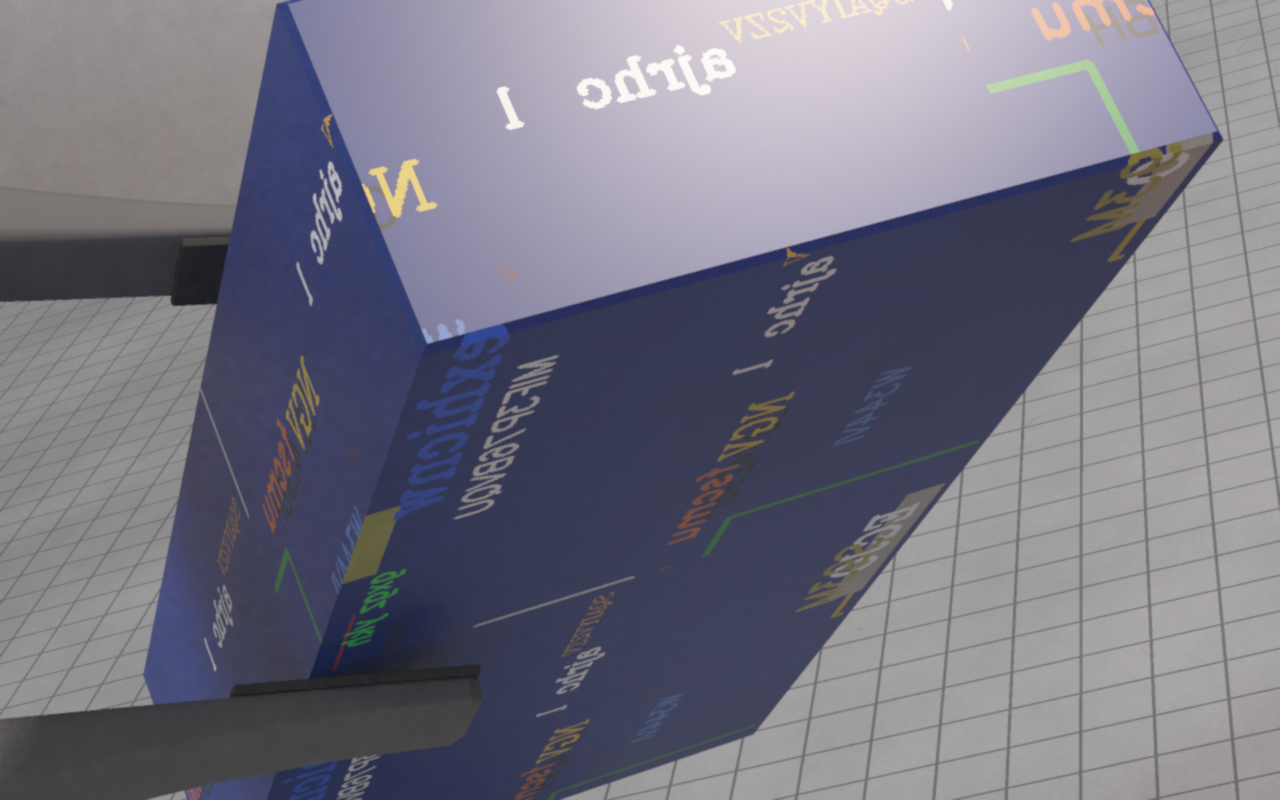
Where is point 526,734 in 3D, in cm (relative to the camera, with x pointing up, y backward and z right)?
(-4.8, -40.3, -1.6)

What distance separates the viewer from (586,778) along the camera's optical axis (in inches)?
17.40

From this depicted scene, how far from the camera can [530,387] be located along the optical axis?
0.918ft

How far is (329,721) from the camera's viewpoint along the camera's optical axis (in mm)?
336

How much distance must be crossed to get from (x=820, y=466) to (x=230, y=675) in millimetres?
91

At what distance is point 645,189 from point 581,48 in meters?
0.017

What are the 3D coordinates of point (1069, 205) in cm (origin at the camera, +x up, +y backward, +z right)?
(2.0, -29.4, 4.5)

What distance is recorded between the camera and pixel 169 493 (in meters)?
0.763

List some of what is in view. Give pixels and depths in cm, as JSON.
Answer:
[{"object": "box", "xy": [630, 346], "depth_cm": 28.1}]

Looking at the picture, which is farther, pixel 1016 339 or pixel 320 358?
pixel 1016 339

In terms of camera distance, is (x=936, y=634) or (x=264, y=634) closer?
(x=264, y=634)

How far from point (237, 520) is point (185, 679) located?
6.6cm

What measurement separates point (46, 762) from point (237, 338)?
0.054 meters

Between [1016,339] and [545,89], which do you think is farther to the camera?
[1016,339]

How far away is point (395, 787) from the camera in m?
0.401

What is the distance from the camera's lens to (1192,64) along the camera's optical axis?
79.3 centimetres

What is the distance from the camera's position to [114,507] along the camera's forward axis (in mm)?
768

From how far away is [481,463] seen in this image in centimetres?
29.4
